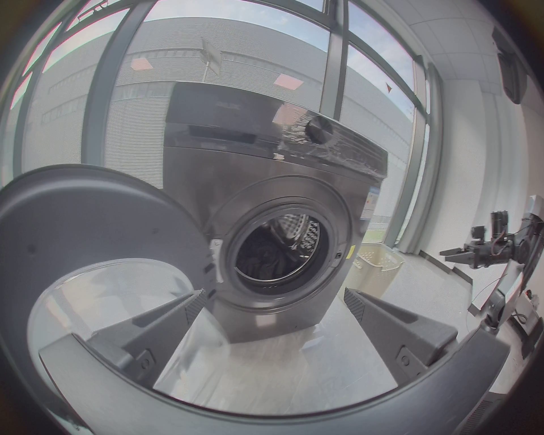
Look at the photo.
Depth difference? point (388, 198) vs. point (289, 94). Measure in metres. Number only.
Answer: 0.595
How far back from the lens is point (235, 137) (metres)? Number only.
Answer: 0.233
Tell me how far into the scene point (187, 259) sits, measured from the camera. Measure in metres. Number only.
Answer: 0.200
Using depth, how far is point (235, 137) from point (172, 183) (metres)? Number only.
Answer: 0.139
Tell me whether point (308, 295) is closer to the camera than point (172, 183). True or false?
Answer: False
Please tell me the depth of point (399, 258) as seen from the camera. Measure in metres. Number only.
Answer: 0.756
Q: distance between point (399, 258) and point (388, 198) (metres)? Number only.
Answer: 0.911
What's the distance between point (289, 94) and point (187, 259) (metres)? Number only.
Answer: 1.054
